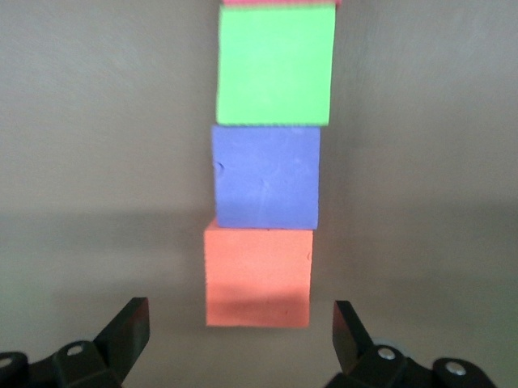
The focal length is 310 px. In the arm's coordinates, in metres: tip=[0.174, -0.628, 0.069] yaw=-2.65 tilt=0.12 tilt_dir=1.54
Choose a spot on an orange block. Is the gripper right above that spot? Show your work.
Orange block: pixel (257, 268)
Spot straight below the gripper: (245, 299)
Offset right in the picture ≈ 0.008 m
Offset up in the picture ≈ 0.019 m
Picture right, in the arm's axes = (cos(yaw), sin(yaw)) = (cos(-2.65), sin(-2.65)) = (-0.882, -0.472)
Picture up, in the arm's axes = (-sin(yaw), cos(yaw)) = (0.472, -0.882)
Move = offset right · picture right + offset up · picture up = 0.008 · (-0.882, -0.472) + 0.019 · (0.472, -0.882) = (0.002, -0.021) m
Goal = tip + move = (0.174, -0.628) + (0.002, -0.021) = (0.176, -0.649) m
Distance to move = √(0.002² + (-0.021)²) = 0.021 m
Lined up (within 0.02 m)? 0.021 ≥ 0.02, so no
